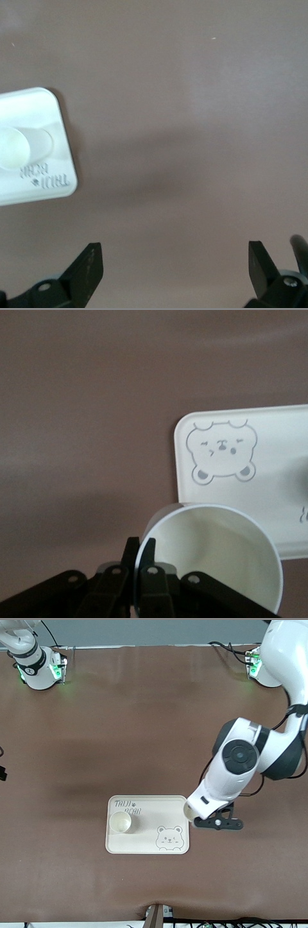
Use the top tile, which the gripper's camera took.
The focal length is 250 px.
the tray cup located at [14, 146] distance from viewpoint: 45.3 cm.
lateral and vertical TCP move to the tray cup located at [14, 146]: 31.3 cm left / 4.1 cm up.
